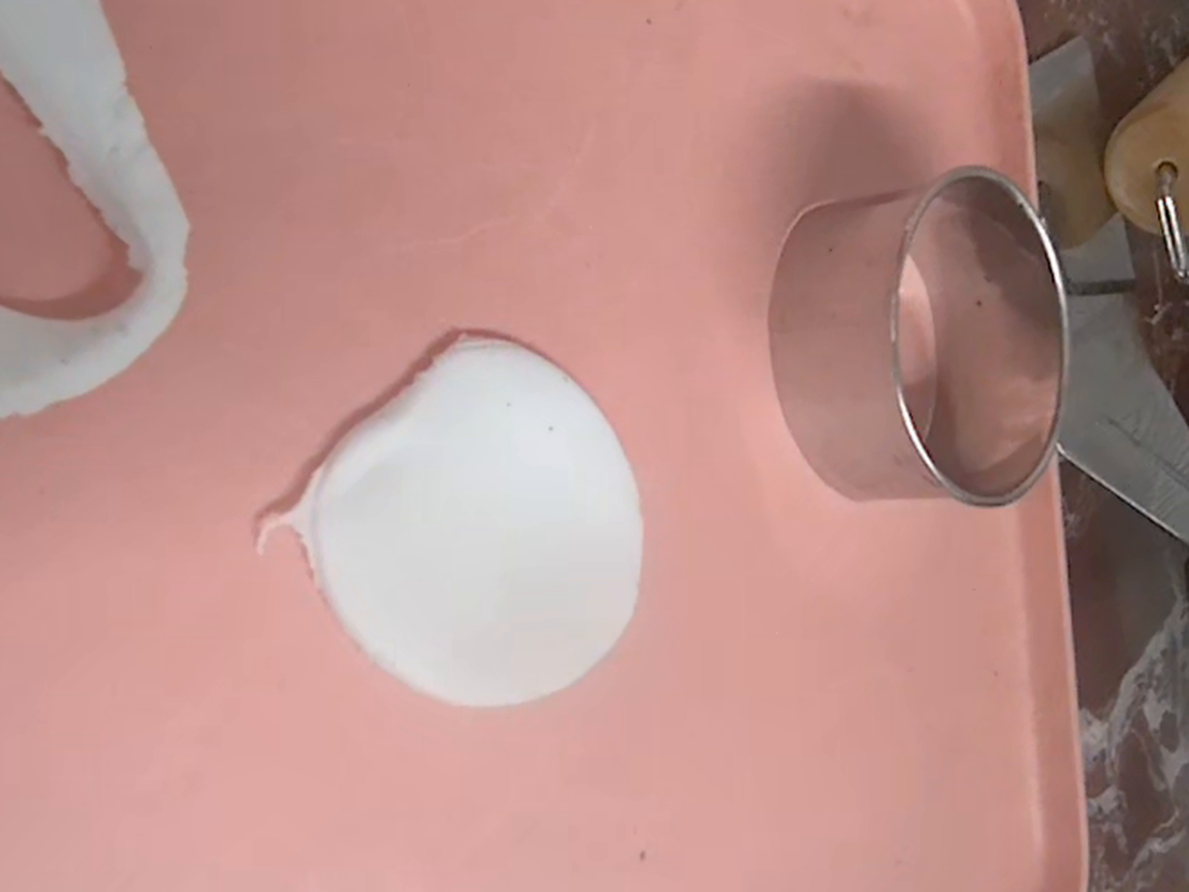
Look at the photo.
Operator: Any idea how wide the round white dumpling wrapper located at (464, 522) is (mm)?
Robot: 61 millimeters
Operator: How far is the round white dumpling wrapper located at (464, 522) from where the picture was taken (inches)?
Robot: 8.5 inches
